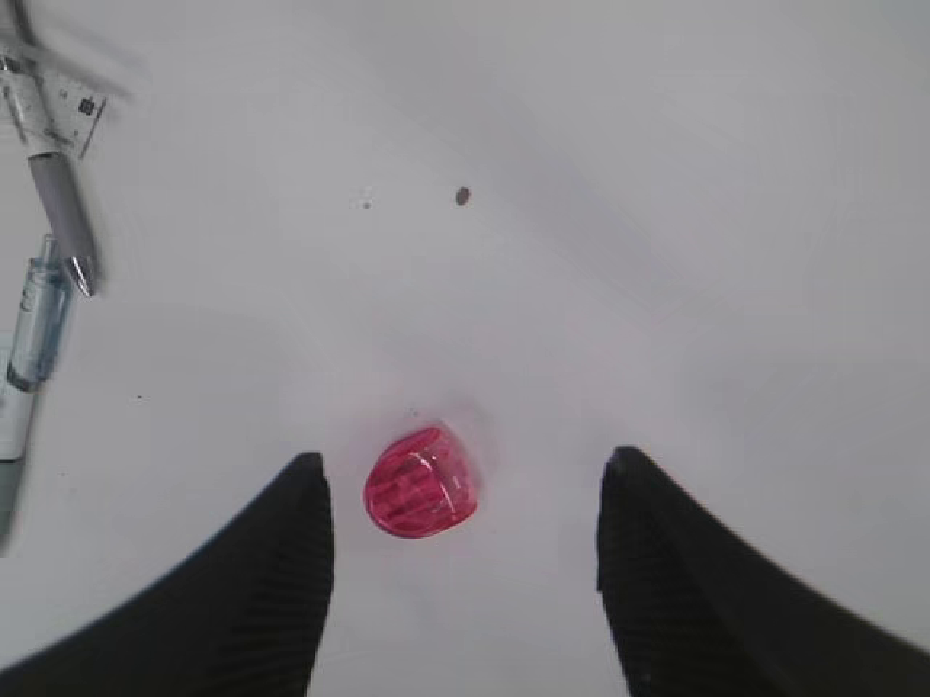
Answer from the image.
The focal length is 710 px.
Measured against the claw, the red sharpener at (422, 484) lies left.
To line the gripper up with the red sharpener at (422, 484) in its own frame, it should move 1.3 centimeters to the left and 9.9 centimeters down.
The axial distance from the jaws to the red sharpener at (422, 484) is 12.6 centimeters.
